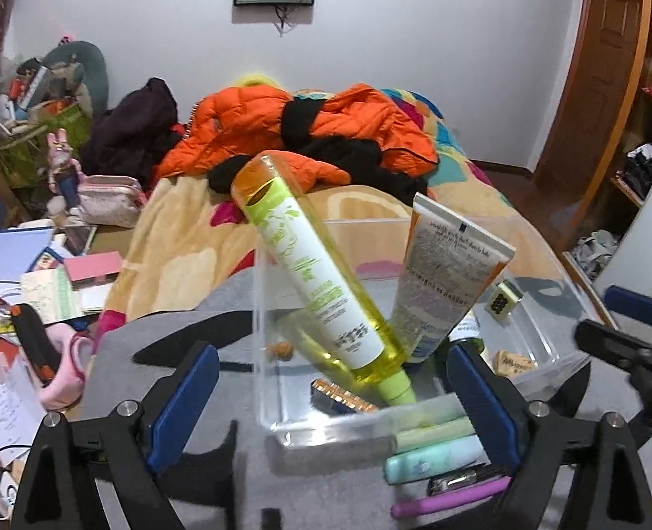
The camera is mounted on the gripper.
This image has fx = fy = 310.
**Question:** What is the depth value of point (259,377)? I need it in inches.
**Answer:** I'd estimate 5.9 inches.

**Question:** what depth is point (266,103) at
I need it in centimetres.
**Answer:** Somewhere near 62.9 centimetres.

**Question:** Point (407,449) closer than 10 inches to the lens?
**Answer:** yes

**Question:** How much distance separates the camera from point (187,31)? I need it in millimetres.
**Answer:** Maybe 1112 millimetres.

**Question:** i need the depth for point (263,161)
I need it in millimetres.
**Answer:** About 210 millimetres.

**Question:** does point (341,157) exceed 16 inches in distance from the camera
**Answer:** yes

